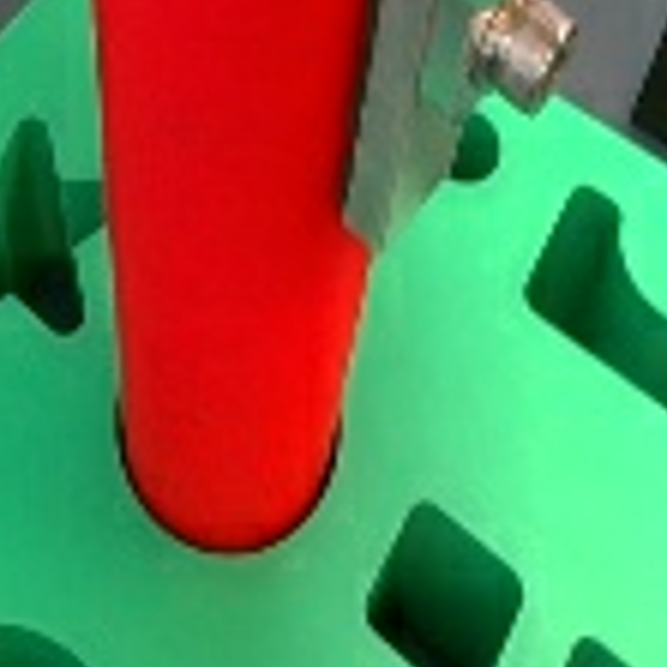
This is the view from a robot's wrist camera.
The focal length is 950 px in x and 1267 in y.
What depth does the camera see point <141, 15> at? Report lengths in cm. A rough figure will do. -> around 12 centimeters
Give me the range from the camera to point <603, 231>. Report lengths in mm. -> around 270 millimeters
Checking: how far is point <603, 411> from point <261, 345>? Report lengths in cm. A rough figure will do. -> around 11 centimeters
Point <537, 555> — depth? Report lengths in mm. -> around 219 millimeters
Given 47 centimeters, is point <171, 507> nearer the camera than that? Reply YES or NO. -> YES
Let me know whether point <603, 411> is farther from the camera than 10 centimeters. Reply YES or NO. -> YES
